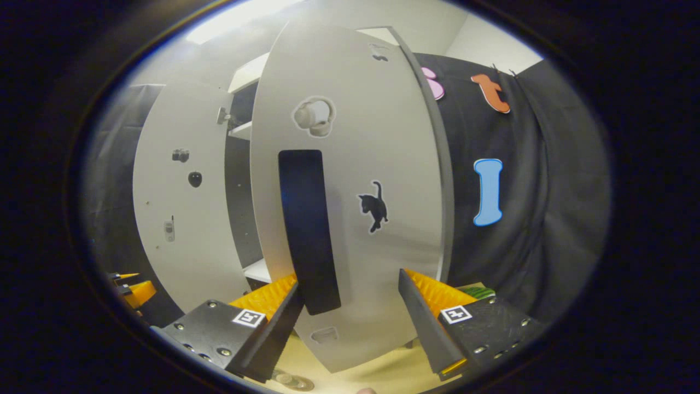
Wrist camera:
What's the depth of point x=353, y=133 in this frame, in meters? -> 0.154
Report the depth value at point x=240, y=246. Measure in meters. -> 0.395
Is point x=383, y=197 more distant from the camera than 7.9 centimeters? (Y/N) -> Y
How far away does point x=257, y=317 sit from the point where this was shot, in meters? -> 0.062
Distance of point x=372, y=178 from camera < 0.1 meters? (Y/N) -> N
